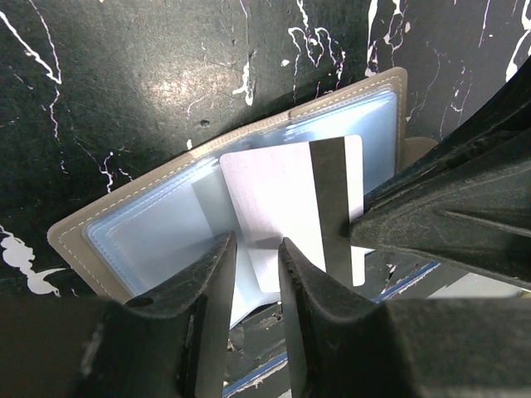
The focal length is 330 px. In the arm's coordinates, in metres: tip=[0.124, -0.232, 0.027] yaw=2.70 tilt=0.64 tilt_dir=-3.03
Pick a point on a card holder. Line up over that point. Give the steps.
Card holder: at (150, 224)
Going straight down, the gripper lands at: (255, 242)
Offset right in the image ≈ -0.042 m
Offset up in the image ≈ 0.022 m
Image right, in the arm's axes = (cos(yaw), sin(yaw)) = (cos(2.70), sin(2.70)) = (-0.904, 0.427)
Image up, in the arm's axes = (-sin(yaw), cos(yaw)) = (-0.427, -0.904)
Move = offset right × image right + offset up × image up = -0.042 × (-0.904, 0.427) + 0.022 × (-0.427, -0.904) = (0.029, -0.038) m
New position = tip + move = (0.124, -0.232) + (0.029, -0.038) = (0.153, -0.270) m
Distance to move = √(0.029² + (-0.038)²) = 0.048 m
Lined up before moving (within 0.02 m)? 0.048 ≥ 0.02, so no
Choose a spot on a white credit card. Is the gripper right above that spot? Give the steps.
White credit card: at (274, 199)
Going straight down, the gripper lands at: (255, 242)
Offset right in the image ≈ 0.007 m
Offset up in the image ≈ 0.023 m
Image right, in the arm's axes = (cos(yaw), sin(yaw)) = (cos(2.70), sin(2.70)) = (-0.904, 0.427)
Image up, in the arm's axes = (-sin(yaw), cos(yaw)) = (-0.427, -0.904)
Move = offset right × image right + offset up × image up = 0.007 × (-0.904, 0.427) + 0.023 × (-0.427, -0.904) = (-0.016, -0.018) m
New position = tip + move = (0.124, -0.232) + (-0.016, -0.018) = (0.108, -0.250) m
Distance to move = √((-0.016)² + (-0.018)²) = 0.024 m
Lined up (within 0.02 m)? 0.024 ≥ 0.02, so no
